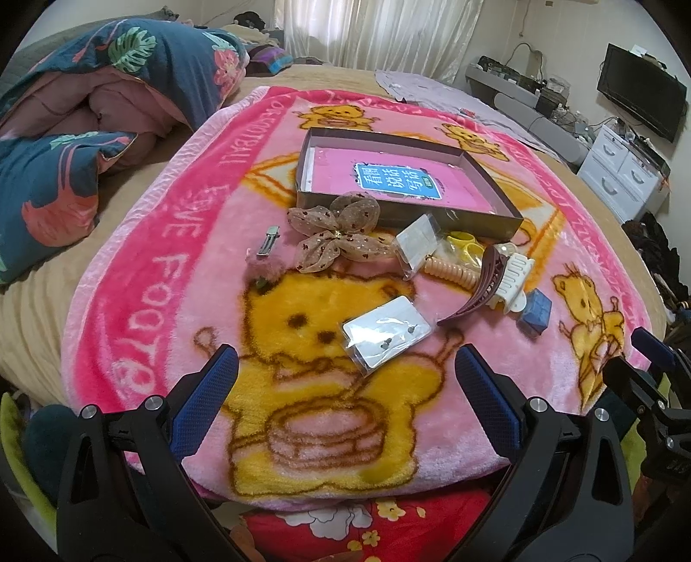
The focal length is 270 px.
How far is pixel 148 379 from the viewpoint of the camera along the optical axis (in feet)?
0.528

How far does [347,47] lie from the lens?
1911 millimetres

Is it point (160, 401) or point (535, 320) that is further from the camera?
point (535, 320)

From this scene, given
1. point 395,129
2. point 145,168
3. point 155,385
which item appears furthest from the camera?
point 395,129

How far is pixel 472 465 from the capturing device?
16.8cm

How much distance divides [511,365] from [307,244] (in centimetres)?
22.3

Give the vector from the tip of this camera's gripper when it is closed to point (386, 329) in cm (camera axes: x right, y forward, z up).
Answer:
(3.2, 6.9, -0.6)

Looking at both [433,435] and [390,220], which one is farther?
[390,220]

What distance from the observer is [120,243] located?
0.785ft

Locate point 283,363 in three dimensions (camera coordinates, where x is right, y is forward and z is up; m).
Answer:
(-0.045, 0.186, -0.065)

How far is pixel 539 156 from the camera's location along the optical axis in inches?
28.67

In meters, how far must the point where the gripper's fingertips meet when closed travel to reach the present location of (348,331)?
0.065

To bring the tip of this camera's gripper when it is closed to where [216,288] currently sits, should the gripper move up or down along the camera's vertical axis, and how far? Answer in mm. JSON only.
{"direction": "up", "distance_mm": 23}

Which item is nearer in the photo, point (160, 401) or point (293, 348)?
point (160, 401)

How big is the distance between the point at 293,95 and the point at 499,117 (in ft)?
3.340

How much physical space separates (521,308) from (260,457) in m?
0.275

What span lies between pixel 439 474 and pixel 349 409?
10.2 cm

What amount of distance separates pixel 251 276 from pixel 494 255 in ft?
0.760

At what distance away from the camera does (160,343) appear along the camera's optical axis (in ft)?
0.605

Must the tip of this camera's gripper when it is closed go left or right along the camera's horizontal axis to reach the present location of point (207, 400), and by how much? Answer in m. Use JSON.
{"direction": "left", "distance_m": 0.047}

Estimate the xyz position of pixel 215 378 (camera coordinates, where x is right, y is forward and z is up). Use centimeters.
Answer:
(-4.7, 8.4, -3.7)

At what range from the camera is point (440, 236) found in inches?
11.93

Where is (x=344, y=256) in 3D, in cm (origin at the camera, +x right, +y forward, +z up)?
(0.0, 25.0, 1.8)

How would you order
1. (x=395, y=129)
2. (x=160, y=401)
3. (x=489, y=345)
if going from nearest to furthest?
(x=160, y=401) < (x=489, y=345) < (x=395, y=129)

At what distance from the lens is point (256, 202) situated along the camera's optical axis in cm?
31.7

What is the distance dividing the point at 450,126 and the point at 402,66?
7.555 feet

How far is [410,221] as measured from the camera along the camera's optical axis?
0.976 ft
